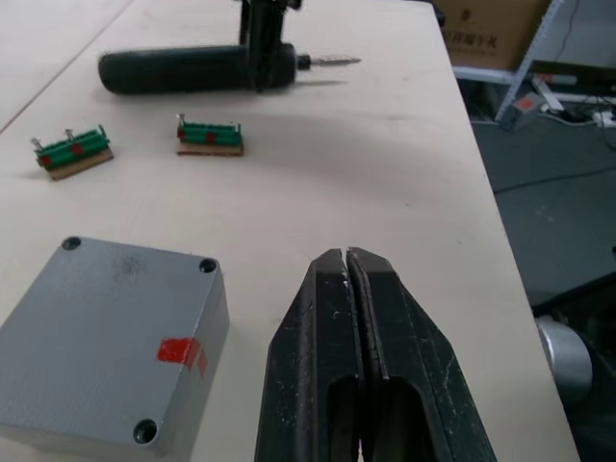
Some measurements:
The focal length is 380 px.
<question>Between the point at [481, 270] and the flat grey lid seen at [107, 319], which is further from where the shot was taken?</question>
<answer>The point at [481, 270]</answer>
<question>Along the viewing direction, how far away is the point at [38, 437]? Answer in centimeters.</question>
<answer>12.8 cm</answer>
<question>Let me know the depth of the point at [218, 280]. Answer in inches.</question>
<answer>6.5 in</answer>
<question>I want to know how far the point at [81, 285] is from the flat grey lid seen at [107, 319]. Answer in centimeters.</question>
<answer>2.1 cm</answer>
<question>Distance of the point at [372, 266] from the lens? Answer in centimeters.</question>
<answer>7.8 cm</answer>
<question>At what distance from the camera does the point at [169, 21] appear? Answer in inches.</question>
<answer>17.2 in</answer>
